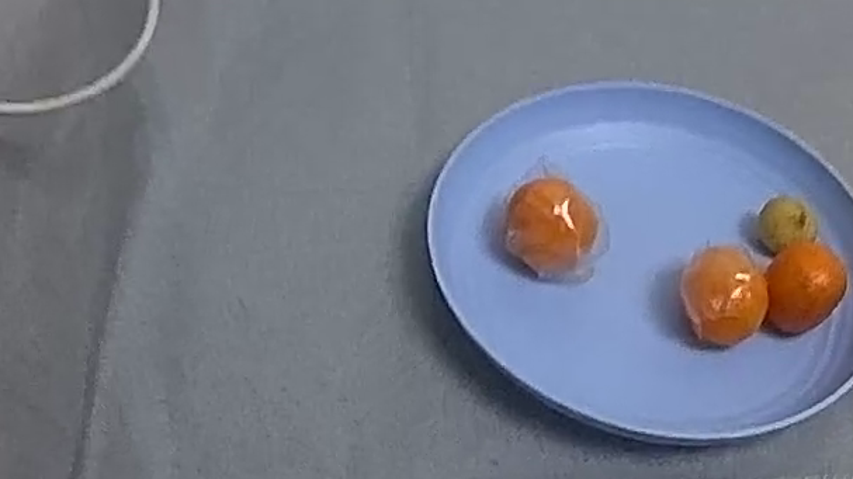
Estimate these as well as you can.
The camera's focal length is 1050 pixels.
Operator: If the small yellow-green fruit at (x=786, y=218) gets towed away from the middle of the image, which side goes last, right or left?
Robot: left
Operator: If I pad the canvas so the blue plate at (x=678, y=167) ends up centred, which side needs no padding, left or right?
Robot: left
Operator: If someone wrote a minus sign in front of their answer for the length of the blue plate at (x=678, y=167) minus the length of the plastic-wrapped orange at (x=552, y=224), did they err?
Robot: yes
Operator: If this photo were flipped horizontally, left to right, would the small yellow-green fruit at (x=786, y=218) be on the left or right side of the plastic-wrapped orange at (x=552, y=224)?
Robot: left
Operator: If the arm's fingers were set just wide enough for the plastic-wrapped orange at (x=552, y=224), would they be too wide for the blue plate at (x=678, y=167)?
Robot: no
